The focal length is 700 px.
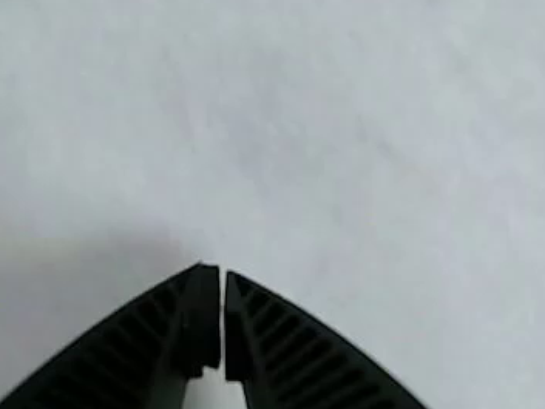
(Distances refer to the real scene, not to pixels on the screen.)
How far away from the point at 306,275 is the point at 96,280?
0.043 meters

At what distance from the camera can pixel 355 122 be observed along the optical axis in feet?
0.462

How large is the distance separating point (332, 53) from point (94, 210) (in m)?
0.059

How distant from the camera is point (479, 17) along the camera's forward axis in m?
0.141

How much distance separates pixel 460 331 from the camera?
0.445 feet

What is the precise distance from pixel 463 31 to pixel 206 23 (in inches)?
2.07

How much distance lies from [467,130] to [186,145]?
0.057 m

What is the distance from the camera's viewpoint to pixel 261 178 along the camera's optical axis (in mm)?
141

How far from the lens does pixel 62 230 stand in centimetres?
14.3

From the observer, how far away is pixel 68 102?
14.5cm

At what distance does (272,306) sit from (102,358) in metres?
0.030

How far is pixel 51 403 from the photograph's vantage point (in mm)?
94

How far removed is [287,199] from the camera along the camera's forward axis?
14.0 centimetres

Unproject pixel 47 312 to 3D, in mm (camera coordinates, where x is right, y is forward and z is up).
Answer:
(-46, 141, -22)

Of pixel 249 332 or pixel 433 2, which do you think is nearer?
pixel 249 332

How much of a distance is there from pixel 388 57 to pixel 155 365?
0.078 m

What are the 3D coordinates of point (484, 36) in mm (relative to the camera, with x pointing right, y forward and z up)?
(42, 141, 34)

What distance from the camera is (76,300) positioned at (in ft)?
0.463

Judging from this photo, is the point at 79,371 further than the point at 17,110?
No

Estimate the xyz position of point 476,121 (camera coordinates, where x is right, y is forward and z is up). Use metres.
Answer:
(0.040, 0.139, 0.017)

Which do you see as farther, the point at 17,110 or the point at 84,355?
the point at 17,110
